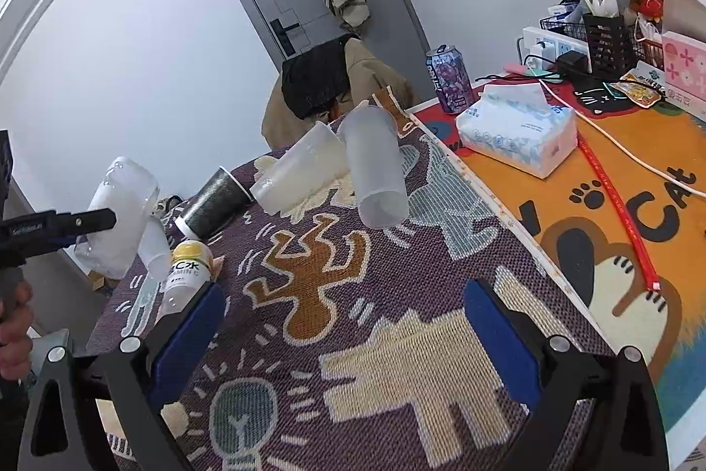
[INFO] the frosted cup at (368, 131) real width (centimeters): 6.3
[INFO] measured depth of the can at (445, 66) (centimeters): 44.5
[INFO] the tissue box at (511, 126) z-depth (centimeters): 29.8
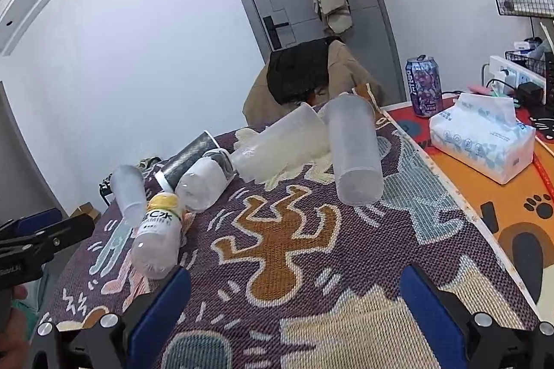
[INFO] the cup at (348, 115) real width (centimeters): 5.9
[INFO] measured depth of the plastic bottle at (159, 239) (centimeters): 28.8
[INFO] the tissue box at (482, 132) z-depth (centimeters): 25.9
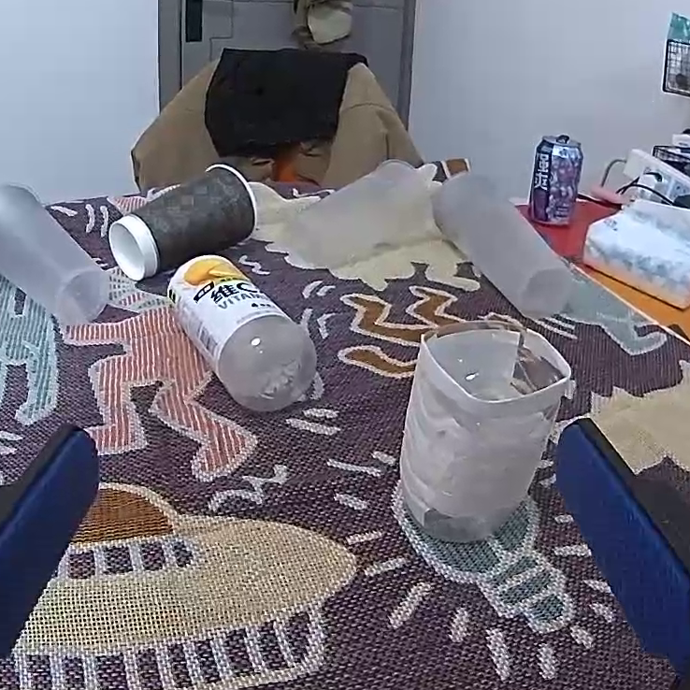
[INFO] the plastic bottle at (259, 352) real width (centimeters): 5.7
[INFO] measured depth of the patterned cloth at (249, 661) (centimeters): 20.7
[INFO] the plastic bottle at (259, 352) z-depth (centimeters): 35.3
